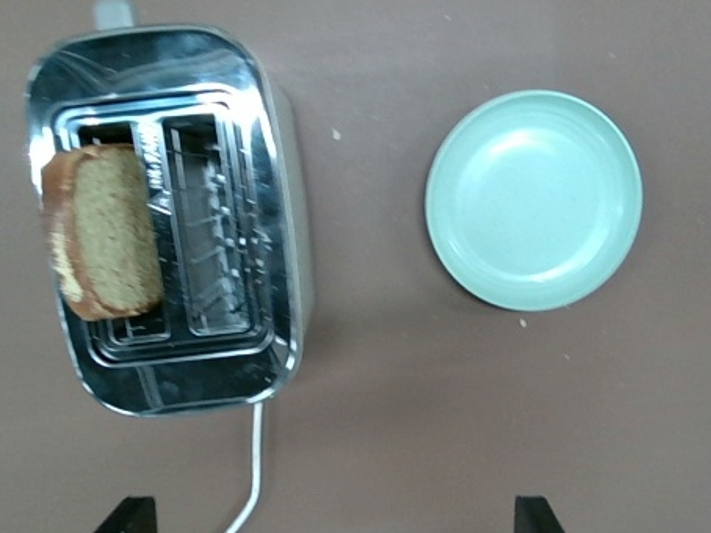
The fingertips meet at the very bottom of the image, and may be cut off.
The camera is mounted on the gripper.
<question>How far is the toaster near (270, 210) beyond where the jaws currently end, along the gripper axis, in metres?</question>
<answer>0.229 m</answer>
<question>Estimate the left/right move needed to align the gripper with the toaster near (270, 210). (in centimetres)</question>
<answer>left by 5.7 cm</answer>
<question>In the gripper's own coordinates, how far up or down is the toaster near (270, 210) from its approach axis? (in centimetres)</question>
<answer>up by 8.6 cm</answer>
